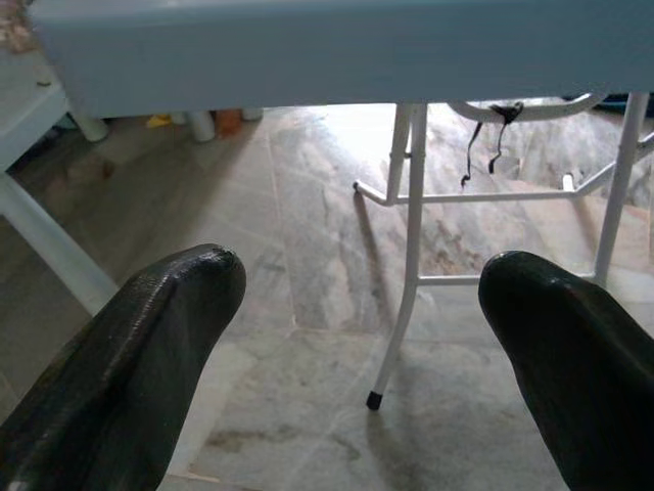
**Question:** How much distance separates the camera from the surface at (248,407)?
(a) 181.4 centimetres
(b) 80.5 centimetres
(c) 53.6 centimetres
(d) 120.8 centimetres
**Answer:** b

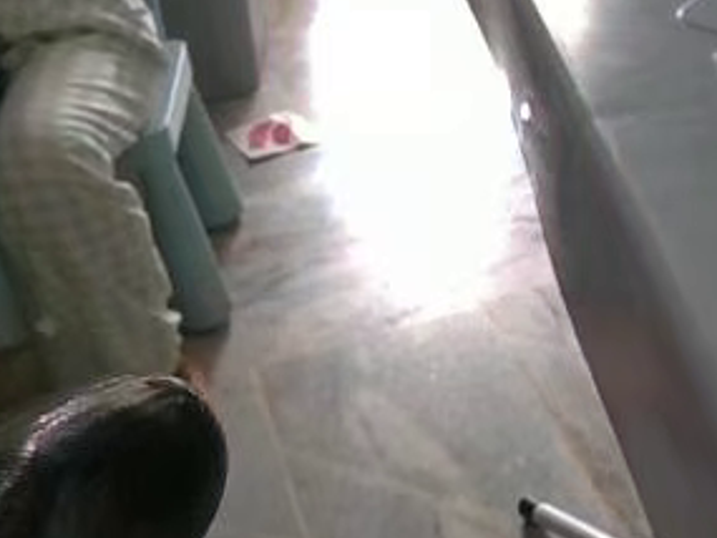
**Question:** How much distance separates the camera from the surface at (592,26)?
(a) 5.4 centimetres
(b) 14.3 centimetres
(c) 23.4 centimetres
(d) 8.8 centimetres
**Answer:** c

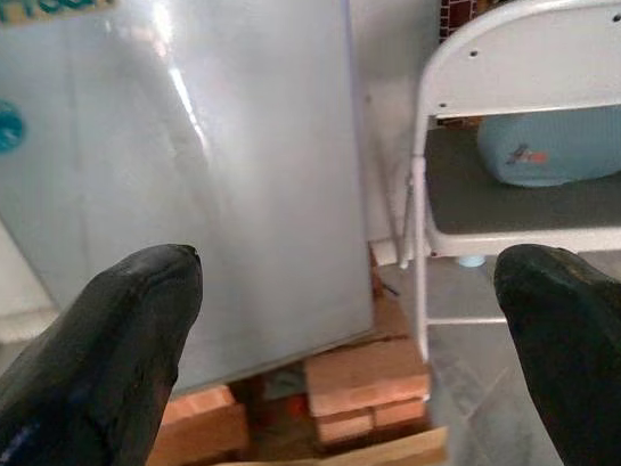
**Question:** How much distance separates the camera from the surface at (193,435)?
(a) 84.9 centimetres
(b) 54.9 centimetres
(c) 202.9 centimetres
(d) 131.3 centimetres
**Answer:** a

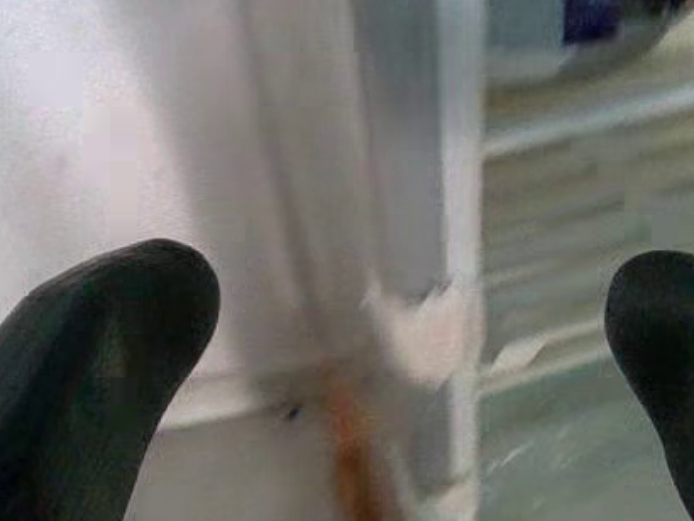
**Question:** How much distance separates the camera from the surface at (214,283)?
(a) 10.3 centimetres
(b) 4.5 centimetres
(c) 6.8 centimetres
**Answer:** a

